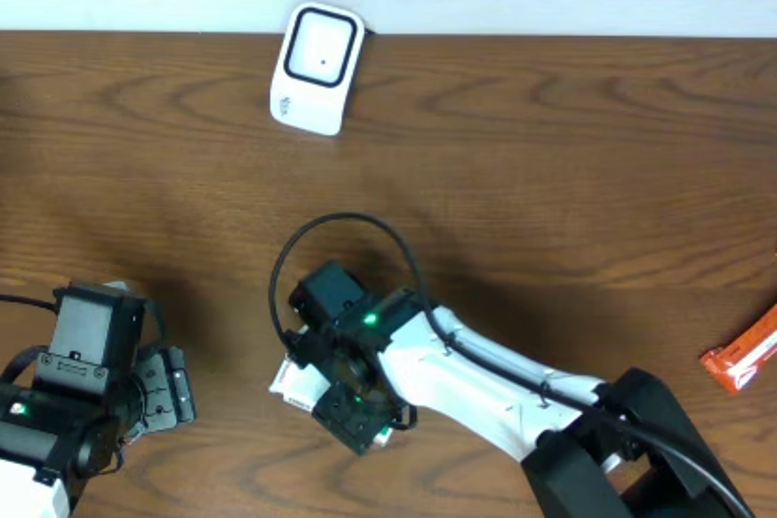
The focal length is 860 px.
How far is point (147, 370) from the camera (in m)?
0.71
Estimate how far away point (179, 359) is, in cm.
73.1
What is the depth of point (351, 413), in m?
0.82
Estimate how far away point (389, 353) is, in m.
0.63
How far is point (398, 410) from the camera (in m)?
0.83
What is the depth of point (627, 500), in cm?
50.6
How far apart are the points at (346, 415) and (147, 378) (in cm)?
21.1
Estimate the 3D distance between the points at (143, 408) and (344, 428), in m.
0.21
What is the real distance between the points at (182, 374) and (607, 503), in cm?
37.4
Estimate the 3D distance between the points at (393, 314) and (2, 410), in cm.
29.3
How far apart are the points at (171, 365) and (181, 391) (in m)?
0.02
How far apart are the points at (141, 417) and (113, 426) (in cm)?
13.4
